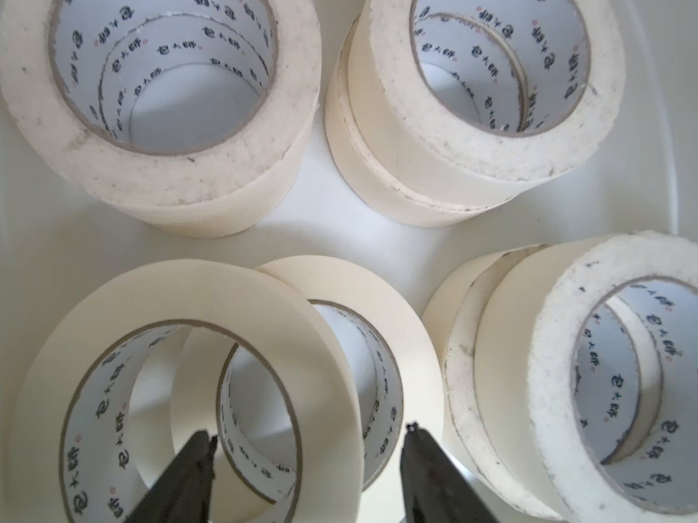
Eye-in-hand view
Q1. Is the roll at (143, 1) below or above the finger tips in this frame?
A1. Above.

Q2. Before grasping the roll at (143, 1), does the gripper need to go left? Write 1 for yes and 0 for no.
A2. 1

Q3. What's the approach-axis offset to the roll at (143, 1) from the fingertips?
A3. Around 12.7 centimeters.

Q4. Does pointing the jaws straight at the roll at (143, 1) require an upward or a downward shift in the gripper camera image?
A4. Up.

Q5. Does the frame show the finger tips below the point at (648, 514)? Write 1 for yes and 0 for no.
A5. 0.

